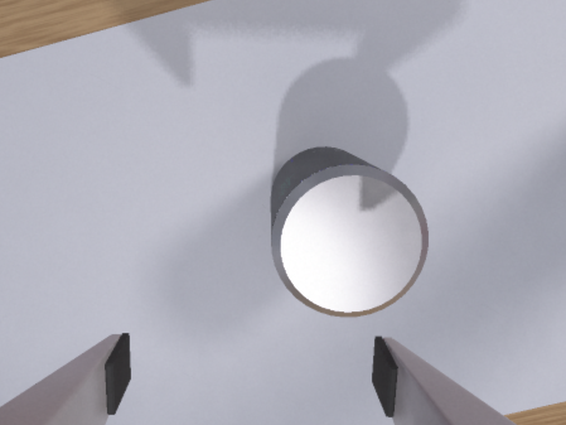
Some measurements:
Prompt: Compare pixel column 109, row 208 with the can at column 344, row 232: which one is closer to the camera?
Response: can at column 344, row 232

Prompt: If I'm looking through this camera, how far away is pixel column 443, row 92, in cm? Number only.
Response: 32.8

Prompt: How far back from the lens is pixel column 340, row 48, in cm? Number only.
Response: 32.2

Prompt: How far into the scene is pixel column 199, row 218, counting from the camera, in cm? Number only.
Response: 33.9

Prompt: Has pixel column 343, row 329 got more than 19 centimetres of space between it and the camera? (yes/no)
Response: yes

